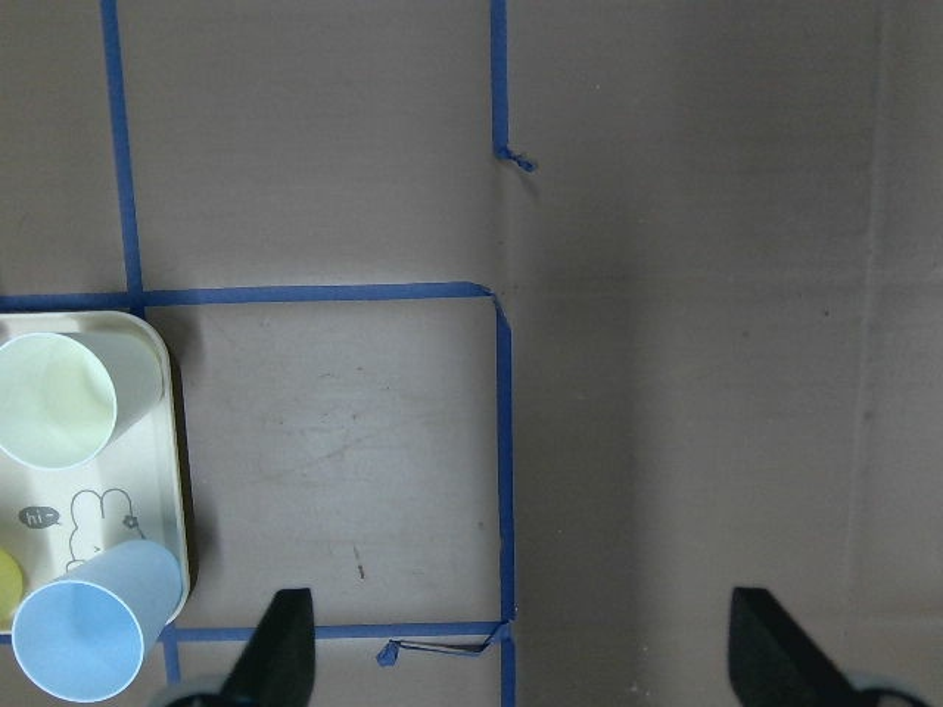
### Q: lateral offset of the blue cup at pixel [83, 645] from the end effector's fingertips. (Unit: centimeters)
Left: 26.3 centimeters

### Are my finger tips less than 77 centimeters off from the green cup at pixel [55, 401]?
Yes

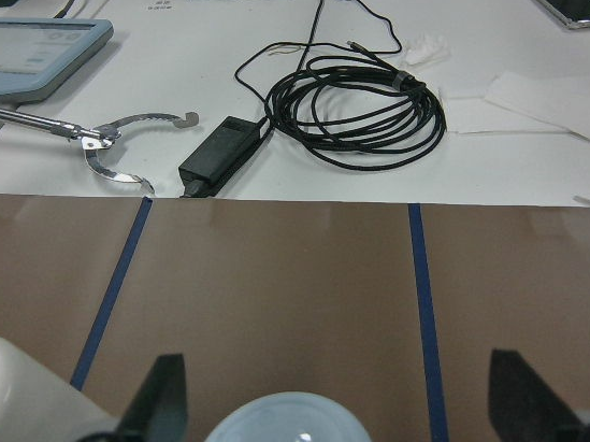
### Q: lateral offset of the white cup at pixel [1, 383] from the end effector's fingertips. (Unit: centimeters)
Left: 11.2 centimeters

